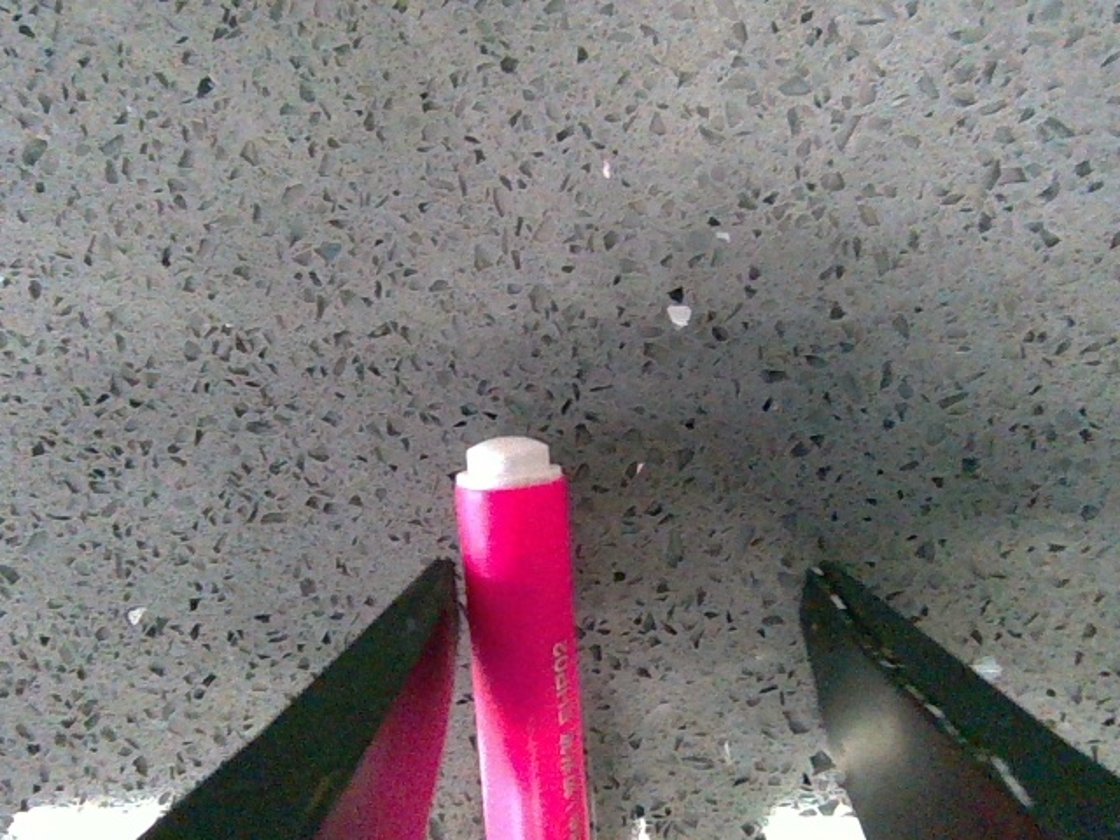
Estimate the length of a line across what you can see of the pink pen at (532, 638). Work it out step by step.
Physical size ~ 1.5 cm
Edge pixels: (472, 643), (575, 636)
Apparent size = sqrt((575 - 472)**2 + (643 - 636)**2) = 103 px
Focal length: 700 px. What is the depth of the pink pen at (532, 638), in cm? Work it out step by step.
Depth = focal length * physical size / apparent size = 700 * 1.5 / 103 = 10.2 cm
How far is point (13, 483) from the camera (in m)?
0.117
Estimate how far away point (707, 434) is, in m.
0.103
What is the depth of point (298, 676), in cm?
11.2
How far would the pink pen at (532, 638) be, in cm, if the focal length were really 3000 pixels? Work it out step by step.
Depth = focal length * physical size / apparent size = 3000 * 1.5 / 103 = 43.7 cm
